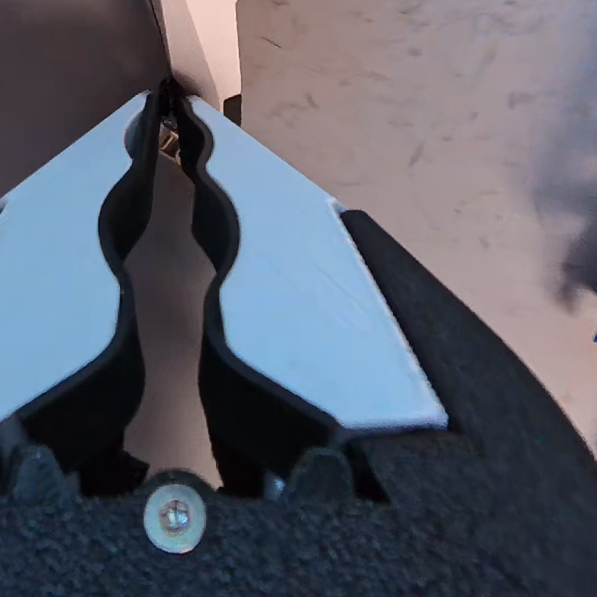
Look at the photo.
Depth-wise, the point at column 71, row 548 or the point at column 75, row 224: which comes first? The point at column 71, row 548
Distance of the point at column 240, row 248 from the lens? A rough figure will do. ~3 in
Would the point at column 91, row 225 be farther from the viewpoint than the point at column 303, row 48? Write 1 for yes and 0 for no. 0
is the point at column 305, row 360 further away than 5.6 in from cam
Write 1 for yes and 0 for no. 0
